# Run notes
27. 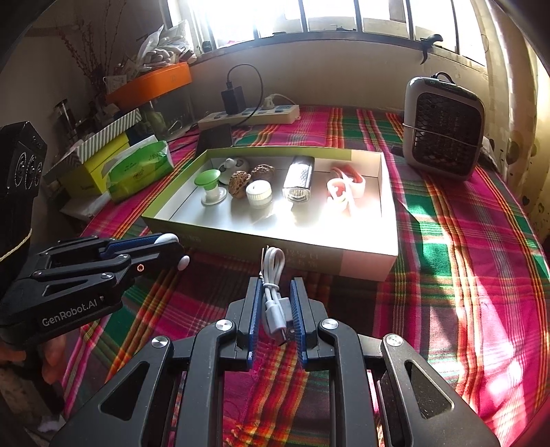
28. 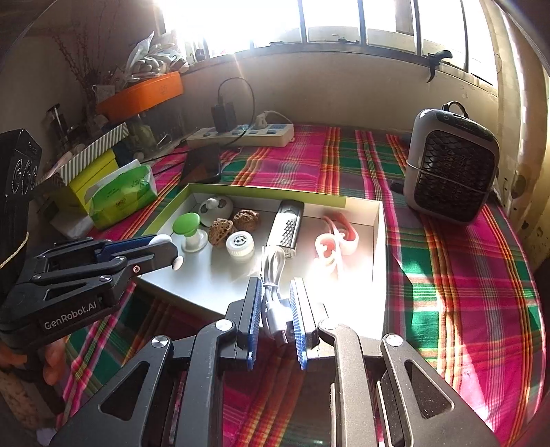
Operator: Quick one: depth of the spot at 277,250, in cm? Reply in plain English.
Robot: The distance between the camera and the spot at 277,250 comes out to 14.0 centimeters.
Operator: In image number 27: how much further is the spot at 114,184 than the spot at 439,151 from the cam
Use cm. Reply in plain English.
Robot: Depth-wise, the spot at 114,184 exceeds the spot at 439,151 by 9.3 centimeters.
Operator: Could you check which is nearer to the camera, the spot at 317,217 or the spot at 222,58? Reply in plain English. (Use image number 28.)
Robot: Checking the spot at 317,217 against the spot at 222,58, the one with less depth is the spot at 317,217.
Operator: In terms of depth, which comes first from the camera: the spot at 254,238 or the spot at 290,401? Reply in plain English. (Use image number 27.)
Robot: Of the spot at 290,401 and the spot at 254,238, the one nearer the lens is the spot at 290,401.
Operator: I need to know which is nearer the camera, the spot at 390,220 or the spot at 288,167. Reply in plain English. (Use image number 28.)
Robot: Of the spot at 390,220 and the spot at 288,167, the shallower in depth is the spot at 390,220.
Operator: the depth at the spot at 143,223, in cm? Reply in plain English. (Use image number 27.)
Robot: From where the picture was taken, the spot at 143,223 is about 25.1 centimeters away.
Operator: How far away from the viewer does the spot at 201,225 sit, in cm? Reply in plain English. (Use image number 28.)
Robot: The spot at 201,225 is at a depth of 25.1 centimeters.
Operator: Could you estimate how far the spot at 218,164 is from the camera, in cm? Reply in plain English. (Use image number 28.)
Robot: Judging by eye, the spot at 218,164 is 34.7 centimeters from the camera.
